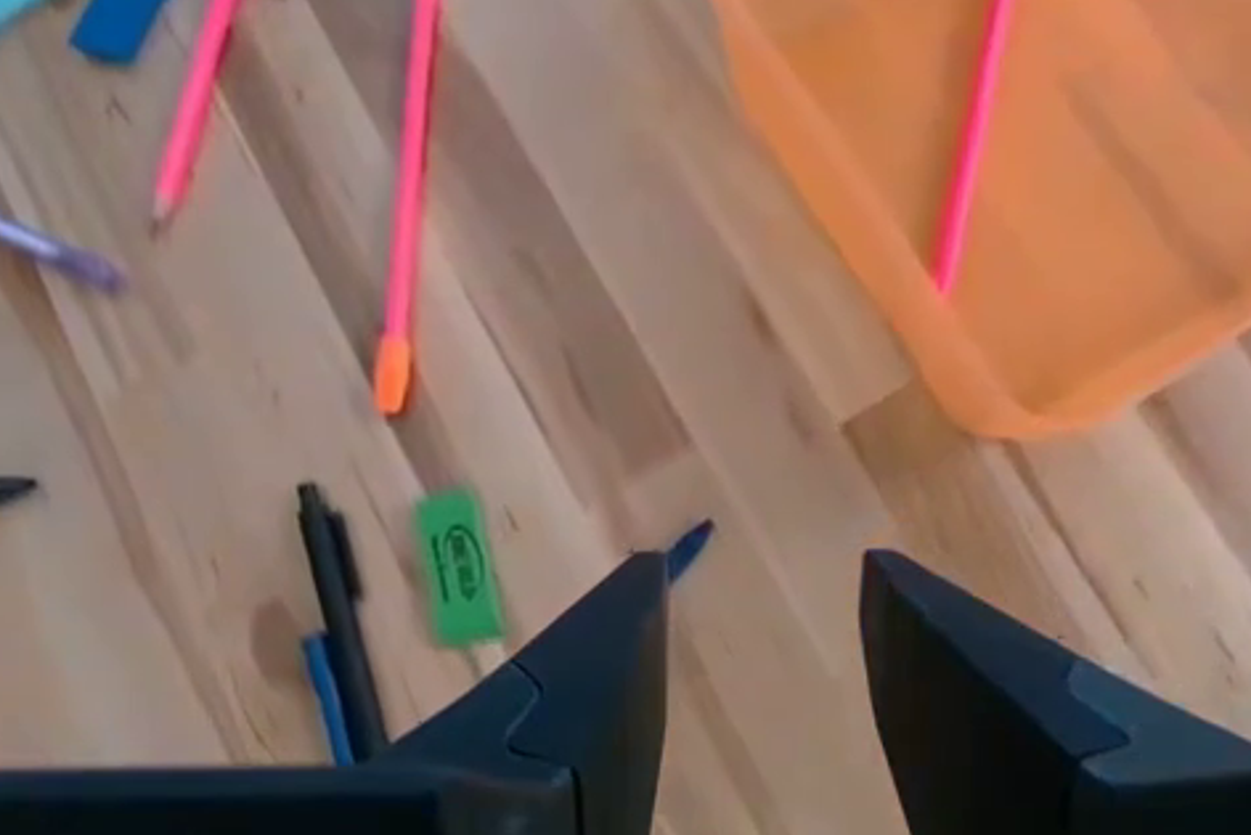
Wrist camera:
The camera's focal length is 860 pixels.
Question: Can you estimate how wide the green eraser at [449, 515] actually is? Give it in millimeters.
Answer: 21 mm wide.

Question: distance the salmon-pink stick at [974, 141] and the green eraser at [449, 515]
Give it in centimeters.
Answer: approx 22.3 cm

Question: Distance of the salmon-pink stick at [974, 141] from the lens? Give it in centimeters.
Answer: About 30.1 cm from the camera.

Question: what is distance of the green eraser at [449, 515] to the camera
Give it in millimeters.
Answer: I'd estimate 288 mm.

